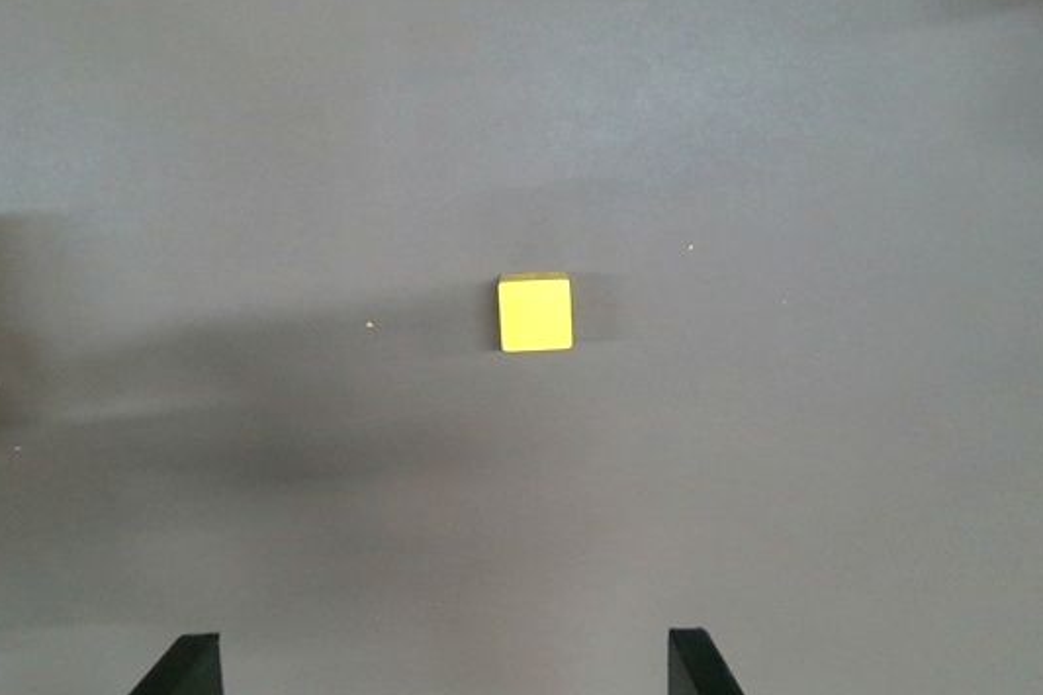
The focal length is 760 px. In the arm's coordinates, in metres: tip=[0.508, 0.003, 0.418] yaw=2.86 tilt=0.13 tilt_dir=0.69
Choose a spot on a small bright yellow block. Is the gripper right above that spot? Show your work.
Small bright yellow block: pixel (537, 308)
Spot straight below the gripper: (513, 336)
Gap right in the picture: about 0.017 m
Gap up in the picture: about 0.021 m
Picture right, in the arm's axes = (cos(yaw), sin(yaw)) = (cos(2.86), sin(2.86)) = (-0.961, 0.278)
Picture up, in the arm's axes = (-sin(yaw), cos(yaw)) = (-0.278, -0.961)
Move = gap right * picture right + gap up * picture up = 0.017 * (-0.961, 0.278) + 0.021 * (-0.278, -0.961) = (-0.022, -0.015) m
Target = tip + move = (0.508, 0.003) + (-0.022, -0.015) = (0.486, -0.012) m
Length of the move = sqrt((-0.022)^2 + (-0.015)^2) = 0.027 m
Lined up (within 0.02 m)? 0.027 >= 0.02, so no
